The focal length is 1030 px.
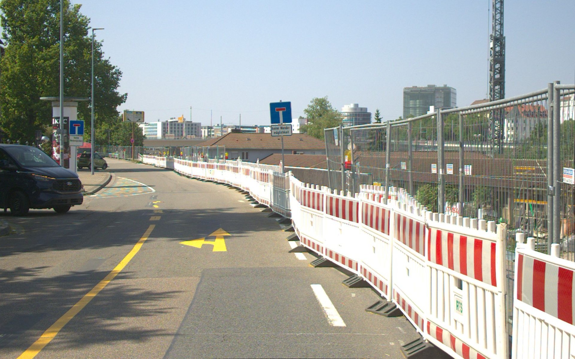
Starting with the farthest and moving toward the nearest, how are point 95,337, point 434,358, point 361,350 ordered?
point 95,337 > point 361,350 > point 434,358

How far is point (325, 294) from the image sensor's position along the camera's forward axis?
459 inches

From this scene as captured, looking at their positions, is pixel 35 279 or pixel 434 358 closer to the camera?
pixel 434 358

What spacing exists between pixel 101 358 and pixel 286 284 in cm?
479

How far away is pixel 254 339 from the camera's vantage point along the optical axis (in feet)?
28.6

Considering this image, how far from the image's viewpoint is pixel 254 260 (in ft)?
51.2

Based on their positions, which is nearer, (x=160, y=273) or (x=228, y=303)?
(x=228, y=303)

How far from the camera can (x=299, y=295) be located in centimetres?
1148

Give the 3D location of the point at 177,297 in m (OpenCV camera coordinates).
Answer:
(-1.20, 1.34, 11.42)

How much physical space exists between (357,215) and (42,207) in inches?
630

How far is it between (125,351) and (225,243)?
10.2 metres

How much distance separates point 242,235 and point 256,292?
8040 mm

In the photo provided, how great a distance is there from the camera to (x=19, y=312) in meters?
10.6

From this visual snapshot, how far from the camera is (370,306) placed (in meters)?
10.8

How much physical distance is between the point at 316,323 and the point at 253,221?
14.1 meters

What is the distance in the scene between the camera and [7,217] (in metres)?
26.5

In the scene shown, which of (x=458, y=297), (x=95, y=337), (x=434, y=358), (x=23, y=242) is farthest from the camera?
(x=23, y=242)

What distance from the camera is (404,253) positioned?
9858 millimetres

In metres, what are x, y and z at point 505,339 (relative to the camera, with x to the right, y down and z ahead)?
(1.24, 0.92, 5.80)

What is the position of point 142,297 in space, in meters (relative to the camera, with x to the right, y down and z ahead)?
(-1.60, 1.35, 11.50)

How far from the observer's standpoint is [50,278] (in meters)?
13.6

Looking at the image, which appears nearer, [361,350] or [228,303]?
[361,350]

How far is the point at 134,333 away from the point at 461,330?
3.26 metres
